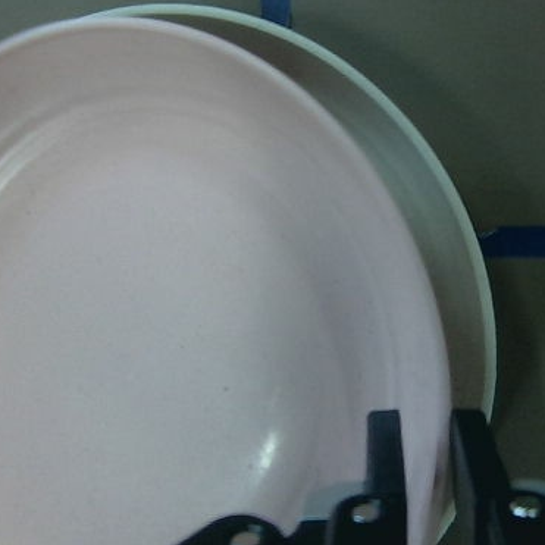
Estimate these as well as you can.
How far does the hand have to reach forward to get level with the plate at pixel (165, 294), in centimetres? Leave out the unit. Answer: 5.3
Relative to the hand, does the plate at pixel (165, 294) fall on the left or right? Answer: left
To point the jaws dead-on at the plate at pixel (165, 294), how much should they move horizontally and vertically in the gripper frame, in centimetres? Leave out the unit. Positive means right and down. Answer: (-7.6, -2.6)
